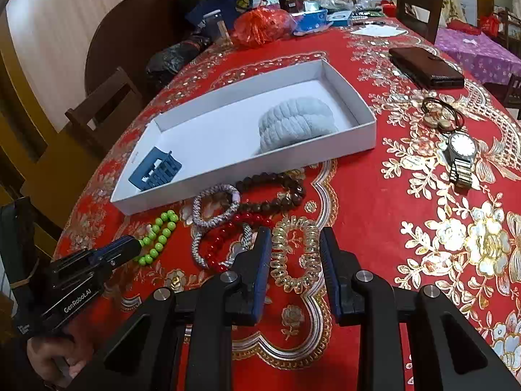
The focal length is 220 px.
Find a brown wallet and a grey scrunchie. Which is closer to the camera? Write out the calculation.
Brown wallet: pixel (428, 71), depth ≈ 27.9 cm
Grey scrunchie: pixel (295, 120), depth ≈ 20.6 cm
Comparison: 20.6 < 27.9
Closer to the camera: grey scrunchie
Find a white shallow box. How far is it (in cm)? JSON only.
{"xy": [211, 133], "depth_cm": 31.7}
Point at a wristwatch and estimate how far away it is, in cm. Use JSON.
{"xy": [462, 148], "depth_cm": 17.6}
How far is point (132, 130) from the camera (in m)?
0.467
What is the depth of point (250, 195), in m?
0.220
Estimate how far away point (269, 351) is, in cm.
12.0
